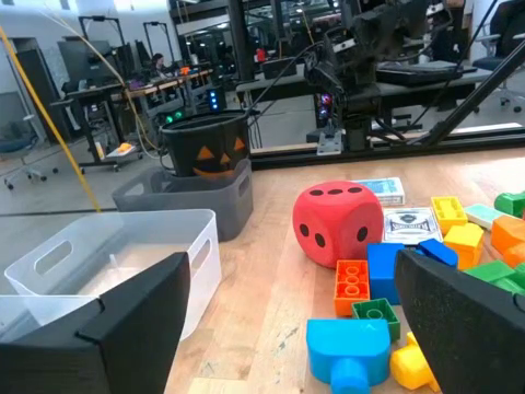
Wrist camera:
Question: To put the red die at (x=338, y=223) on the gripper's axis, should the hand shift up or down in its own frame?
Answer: Down

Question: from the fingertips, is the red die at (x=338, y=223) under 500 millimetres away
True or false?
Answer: True

